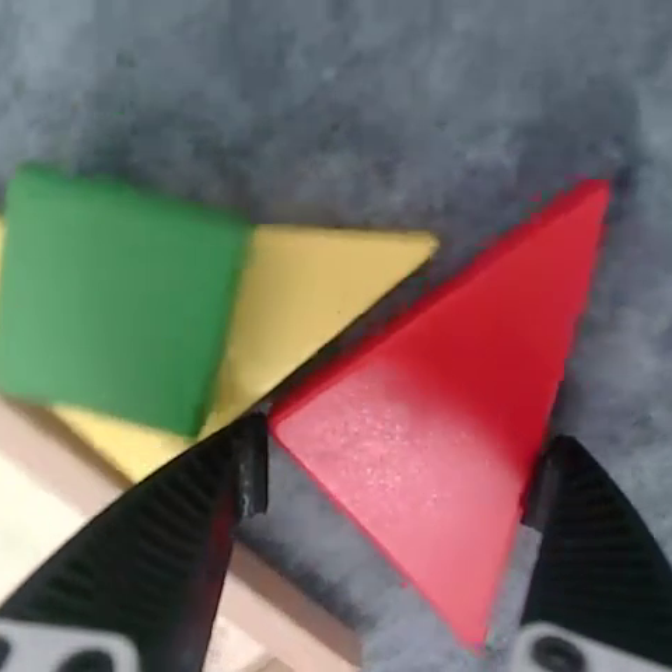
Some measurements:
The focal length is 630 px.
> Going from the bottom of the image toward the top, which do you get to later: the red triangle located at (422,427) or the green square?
The green square
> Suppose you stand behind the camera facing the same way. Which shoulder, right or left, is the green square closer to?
Left
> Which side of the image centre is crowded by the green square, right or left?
Left
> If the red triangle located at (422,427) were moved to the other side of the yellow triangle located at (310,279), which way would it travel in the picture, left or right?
Left
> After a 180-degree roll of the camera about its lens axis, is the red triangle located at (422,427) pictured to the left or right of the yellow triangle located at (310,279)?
Left
